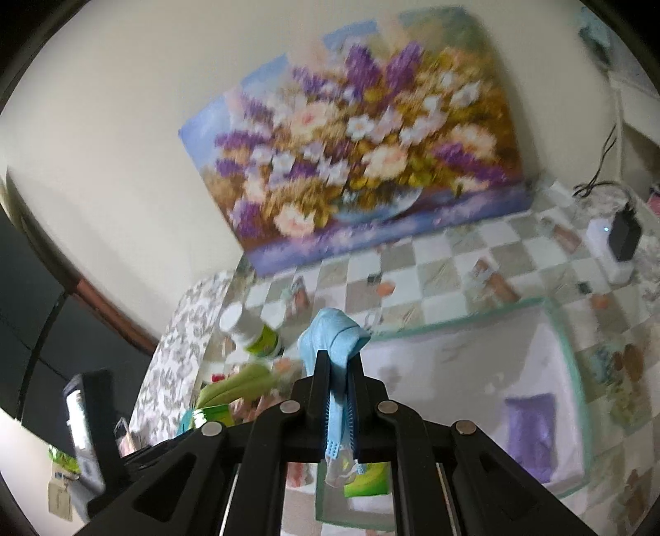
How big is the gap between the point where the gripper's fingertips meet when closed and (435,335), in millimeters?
213

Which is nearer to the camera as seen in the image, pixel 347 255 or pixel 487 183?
pixel 487 183

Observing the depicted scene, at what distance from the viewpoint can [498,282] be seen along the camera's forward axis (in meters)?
0.303

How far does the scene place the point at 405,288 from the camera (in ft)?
1.232

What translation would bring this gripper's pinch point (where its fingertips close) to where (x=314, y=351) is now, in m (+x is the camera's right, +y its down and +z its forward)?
(-0.013, -0.002, 0.011)

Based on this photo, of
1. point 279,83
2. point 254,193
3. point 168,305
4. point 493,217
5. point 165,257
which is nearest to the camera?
point 279,83

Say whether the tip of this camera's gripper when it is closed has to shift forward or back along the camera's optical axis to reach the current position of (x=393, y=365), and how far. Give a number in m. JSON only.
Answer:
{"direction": "forward", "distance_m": 0.176}

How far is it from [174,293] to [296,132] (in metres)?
0.818

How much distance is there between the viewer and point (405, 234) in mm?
446

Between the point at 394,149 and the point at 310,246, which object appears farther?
the point at 310,246

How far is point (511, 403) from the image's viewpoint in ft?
0.659

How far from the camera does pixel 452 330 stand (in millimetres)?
291

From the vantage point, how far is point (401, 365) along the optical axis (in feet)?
0.986

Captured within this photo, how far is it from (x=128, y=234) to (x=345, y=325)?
3.055ft

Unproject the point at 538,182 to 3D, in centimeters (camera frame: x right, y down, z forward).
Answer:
(42.7, -22.8, 36.7)

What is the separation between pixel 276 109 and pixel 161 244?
59.8 centimetres

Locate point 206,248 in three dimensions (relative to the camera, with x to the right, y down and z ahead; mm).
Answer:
(-377, -123, 670)

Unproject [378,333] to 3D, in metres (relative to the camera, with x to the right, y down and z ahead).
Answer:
(0.062, 0.061, 0.349)

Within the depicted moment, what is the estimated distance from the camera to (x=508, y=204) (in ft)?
1.176

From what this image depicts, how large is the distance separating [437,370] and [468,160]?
33.1cm

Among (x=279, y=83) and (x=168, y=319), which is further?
(x=168, y=319)

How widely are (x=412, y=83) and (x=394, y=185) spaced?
183mm

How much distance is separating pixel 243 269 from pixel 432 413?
0.536 meters

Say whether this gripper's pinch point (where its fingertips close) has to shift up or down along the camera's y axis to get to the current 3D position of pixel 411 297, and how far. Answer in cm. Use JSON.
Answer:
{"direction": "up", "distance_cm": 2.6}

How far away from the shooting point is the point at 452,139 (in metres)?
0.323

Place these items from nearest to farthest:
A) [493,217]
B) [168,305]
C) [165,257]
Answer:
[493,217]
[165,257]
[168,305]

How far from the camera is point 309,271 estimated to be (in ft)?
1.681
